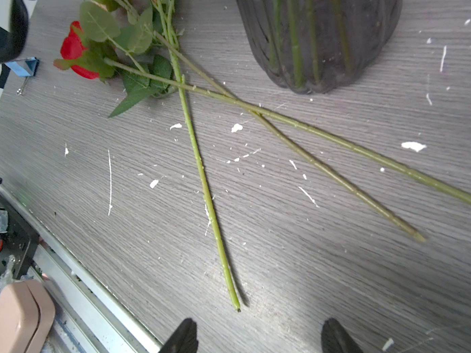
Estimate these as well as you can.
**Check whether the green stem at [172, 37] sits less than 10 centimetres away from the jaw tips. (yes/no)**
No.

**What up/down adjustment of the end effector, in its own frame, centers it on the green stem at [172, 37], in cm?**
Up: 12.5 centimetres.

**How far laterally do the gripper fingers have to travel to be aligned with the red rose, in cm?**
Left: 21.8 centimetres.

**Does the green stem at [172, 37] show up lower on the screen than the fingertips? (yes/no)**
No.

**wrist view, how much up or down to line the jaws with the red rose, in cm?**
Up: 11.7 centimetres.

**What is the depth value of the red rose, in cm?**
26.6 centimetres.

